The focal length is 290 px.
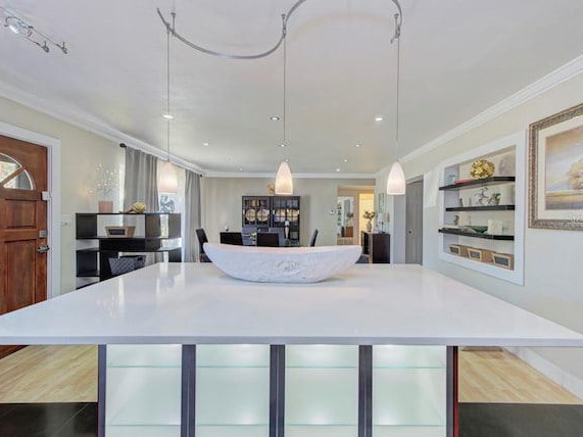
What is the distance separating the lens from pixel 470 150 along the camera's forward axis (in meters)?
3.30

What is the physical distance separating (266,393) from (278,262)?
0.65 metres

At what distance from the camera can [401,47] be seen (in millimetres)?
1864

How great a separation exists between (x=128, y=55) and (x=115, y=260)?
195 cm

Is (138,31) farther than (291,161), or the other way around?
(291,161)

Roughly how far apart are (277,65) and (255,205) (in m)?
5.81

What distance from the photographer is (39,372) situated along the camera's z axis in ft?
7.93

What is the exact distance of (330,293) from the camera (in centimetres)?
148

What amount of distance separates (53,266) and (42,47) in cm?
215

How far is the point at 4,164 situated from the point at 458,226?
4.79 meters

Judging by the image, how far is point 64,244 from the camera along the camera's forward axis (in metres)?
3.27

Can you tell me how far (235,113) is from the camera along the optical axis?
10.5 feet

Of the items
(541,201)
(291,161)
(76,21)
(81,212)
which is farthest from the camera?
(291,161)

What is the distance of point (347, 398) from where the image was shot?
118 centimetres

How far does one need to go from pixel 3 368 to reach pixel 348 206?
29.6 ft

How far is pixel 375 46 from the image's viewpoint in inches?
73.4

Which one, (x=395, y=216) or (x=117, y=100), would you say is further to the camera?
(x=395, y=216)

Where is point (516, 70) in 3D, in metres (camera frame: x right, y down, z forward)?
(1.67, -1.09, 2.13)

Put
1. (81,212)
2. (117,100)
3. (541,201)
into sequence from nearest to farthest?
(541,201) < (117,100) < (81,212)

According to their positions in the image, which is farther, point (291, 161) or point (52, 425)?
point (291, 161)

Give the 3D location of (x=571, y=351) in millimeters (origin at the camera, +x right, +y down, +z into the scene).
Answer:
(2025, 964, 2066)

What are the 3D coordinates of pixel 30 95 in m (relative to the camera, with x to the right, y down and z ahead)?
(-2.37, -1.12, 2.73)

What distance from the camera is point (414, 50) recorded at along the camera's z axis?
190 cm
